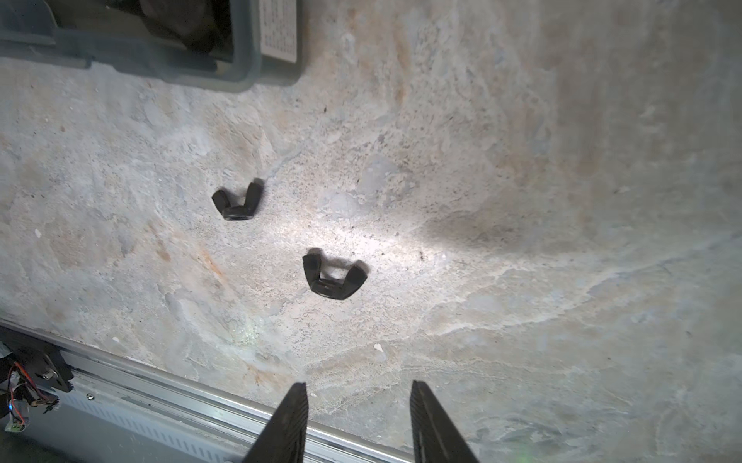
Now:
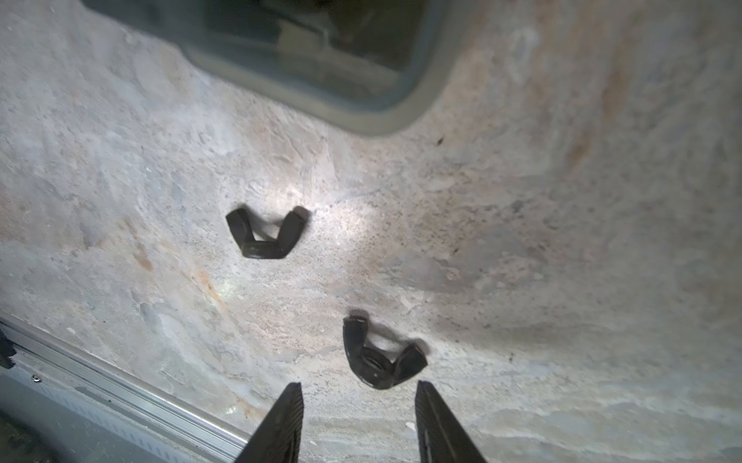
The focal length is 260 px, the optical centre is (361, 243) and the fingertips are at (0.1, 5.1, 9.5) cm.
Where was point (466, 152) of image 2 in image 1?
[341, 112]
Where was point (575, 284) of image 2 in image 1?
[435, 183]
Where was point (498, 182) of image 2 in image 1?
[365, 126]
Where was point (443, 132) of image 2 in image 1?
[325, 103]
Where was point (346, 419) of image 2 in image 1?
[331, 358]
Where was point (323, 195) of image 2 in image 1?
[269, 165]
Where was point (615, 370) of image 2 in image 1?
[489, 244]
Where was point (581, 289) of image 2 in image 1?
[440, 185]
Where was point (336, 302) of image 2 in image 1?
[297, 247]
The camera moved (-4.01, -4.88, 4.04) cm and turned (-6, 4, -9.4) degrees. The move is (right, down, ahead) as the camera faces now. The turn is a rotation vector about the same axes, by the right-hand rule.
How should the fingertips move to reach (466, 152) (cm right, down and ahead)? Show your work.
Match in image 1: (341, 112)
Lens distortion: small
Without the rotation = (341, 112) rotated by (6, -4, 9.4) degrees = (346, 72)
Parallax in x = 346 - 466 = -120 px
Pixels from centre = 346 - 361 = -15 px
Depth = (focal length × move right - pixels from centre × move ahead) / parallax = (260 × (-4.01) - (-15) × 4.04) / (-120) = (-1042.6 - (-60.6)) / (-120) = -982 / (-120) = 8.2 cm
Right of the camera ≈ 3.3 cm
Down from the camera ≈ -2.7 cm
Offset = (right, down, depth) - fingertips = (3.3, -2.7, 8.2) - (0.1, 5.1, 9.5) = (3.2, -7.8, -1.3) cm
Between the fingers? no
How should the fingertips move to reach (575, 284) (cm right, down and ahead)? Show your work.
Match in image 1: (435, 183)
Lens distortion: small
Without the rotation = (435, 183) rotated by (6, -4, 9.4) degrees = (429, 167)
Parallax in x = 429 - 575 = -146 px
Pixels from centre = 429 - 361 = 68 px
Depth = (focal length × move right - pixels from centre × move ahead) / parallax = (260 × (-4.01) - 68 × 4.04) / (-146) = (-1042.6 - 274.72) / (-146) = -1317.32 / (-146) = 9.0 cm
Right of the camera = (x - centre x) × depth / focal length = (575 - 361) × 9.0 / 260 = 7.4 cm
Down from the camera = (y - centre y) × depth / focal length = (284 - 243) × 9.0 / 260 = 1.4 cm
Offset = (right, down, depth) - fingertips = (7.4, 1.4, 9.0) - (0.1, 5.1, 9.5) = (7.3, -3.7, -0.5) cm
Between the fingers? no
